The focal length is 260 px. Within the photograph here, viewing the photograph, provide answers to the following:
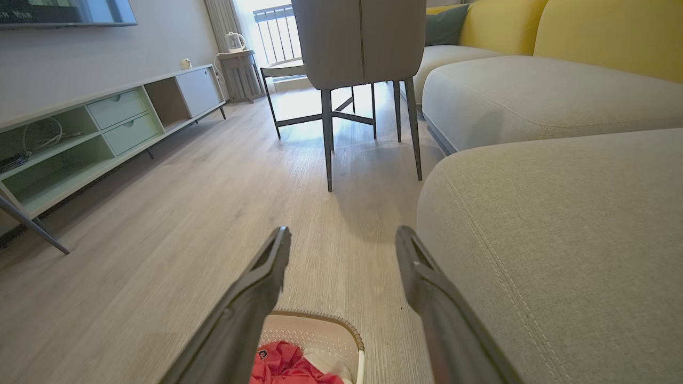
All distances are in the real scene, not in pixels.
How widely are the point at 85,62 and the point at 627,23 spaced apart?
2860 millimetres

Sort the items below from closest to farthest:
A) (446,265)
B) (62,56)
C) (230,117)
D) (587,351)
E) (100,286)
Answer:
1. (587,351)
2. (446,265)
3. (100,286)
4. (62,56)
5. (230,117)

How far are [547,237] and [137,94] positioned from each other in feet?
7.017

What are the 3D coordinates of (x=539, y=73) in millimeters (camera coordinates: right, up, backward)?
(680, 397, -886)

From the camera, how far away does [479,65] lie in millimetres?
1196

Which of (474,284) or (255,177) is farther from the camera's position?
(255,177)

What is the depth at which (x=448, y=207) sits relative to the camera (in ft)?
1.373

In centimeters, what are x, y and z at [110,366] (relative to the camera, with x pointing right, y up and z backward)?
(-54.8, -42.1, -60.2)

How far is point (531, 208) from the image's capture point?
0.327 metres

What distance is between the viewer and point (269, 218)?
102.8 centimetres

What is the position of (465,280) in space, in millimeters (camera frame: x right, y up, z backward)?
(161, -117, -337)

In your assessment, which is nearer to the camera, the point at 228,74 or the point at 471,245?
the point at 471,245

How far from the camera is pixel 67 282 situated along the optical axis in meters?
0.899

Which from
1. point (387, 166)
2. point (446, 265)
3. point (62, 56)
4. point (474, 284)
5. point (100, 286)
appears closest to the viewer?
point (474, 284)

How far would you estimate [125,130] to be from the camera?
1.539 metres

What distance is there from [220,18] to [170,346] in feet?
10.779

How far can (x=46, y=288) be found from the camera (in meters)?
0.887

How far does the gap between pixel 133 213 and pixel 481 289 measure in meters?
1.514

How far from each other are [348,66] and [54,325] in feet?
3.975

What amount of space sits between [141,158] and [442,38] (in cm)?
269.0

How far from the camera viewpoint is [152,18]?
219.5 centimetres

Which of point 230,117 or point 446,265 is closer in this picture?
point 446,265

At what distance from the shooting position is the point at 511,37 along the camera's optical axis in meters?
1.639
